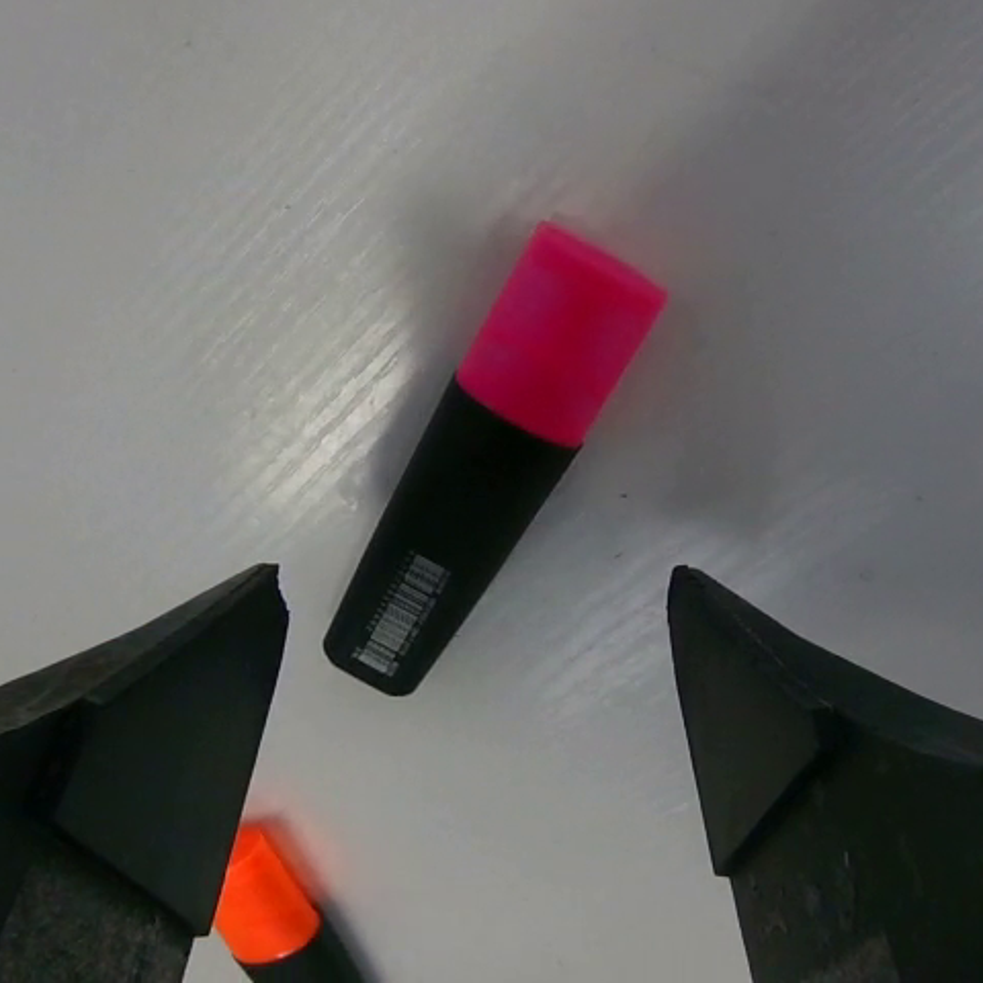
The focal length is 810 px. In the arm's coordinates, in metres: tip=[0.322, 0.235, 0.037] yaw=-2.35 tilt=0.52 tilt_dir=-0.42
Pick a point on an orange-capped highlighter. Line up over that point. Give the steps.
Orange-capped highlighter: at (275, 930)
Going straight down, the gripper lands at: (488, 560)
Gap right in the picture ~ -0.058 m
Gap up in the picture ~ -0.113 m
Picture right, in the arm's axes = (cos(yaw), sin(yaw)) = (cos(-2.35), sin(-2.35)) = (-0.703, -0.711)
Picture up, in the arm's axes = (-sin(yaw), cos(yaw)) = (0.711, -0.703)
Move = gap right * picture right + gap up * picture up = -0.058 * (-0.703, -0.711) + (-0.113) * (0.711, -0.703) = (-0.040, 0.121) m
New position = tip + move = (0.322, 0.235) + (-0.040, 0.121) = (0.282, 0.356) m
Length of the move = sqrt((-0.040)**2 + 0.121**2) = 0.127 m
Lined up already (within 0.02 m)? 0.127 >= 0.02, so no
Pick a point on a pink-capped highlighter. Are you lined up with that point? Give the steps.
Pink-capped highlighter: at (566, 326)
Going straight down, the gripper lands at: (488, 560)
Gap right in the picture ~ 0.014 m
Gap up in the picture ~ 0.048 m
Picture right, in the arm's axes = (cos(yaw), sin(yaw)) = (cos(-2.35), sin(-2.35)) = (-0.703, -0.711)
Picture up, in the arm's axes = (-sin(yaw), cos(yaw)) = (0.711, -0.703)
Move = gap right * picture right + gap up * picture up = 0.014 * (-0.703, -0.711) + 0.048 * (0.711, -0.703) = (0.024, -0.044) m
New position = tip + move = (0.322, 0.235) + (0.024, -0.044) = (0.346, 0.191) m
Length of the move = sqrt(0.024**2 + (-0.044)**2) = 0.050 m
Lined up (within 0.02 m)? 0.050 >= 0.02, so no
